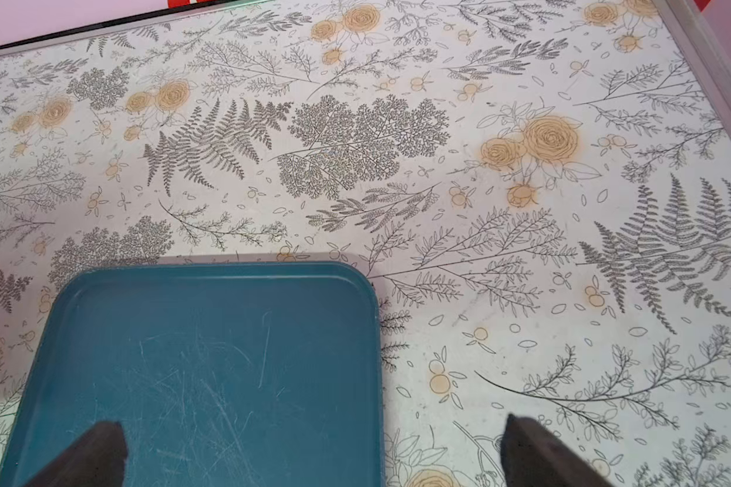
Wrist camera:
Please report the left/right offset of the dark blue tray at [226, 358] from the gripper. Approximately 6.4 centimeters to the left.
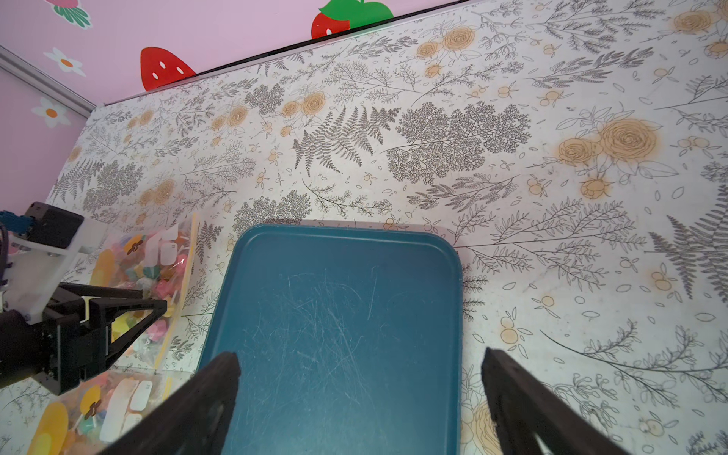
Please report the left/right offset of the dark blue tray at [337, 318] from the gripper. Approximately 2.4 centimeters to the left.
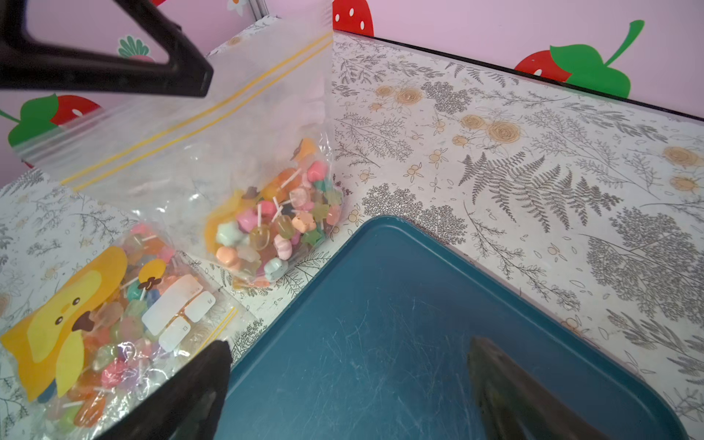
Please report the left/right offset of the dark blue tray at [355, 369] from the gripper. Approximately 0.6 centimeters to the right.
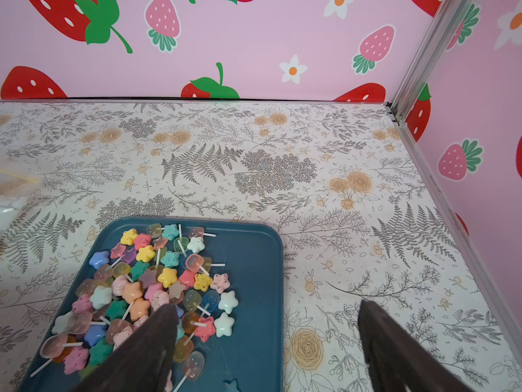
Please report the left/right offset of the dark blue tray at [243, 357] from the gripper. Approximately 2.8 centimeters to the left.
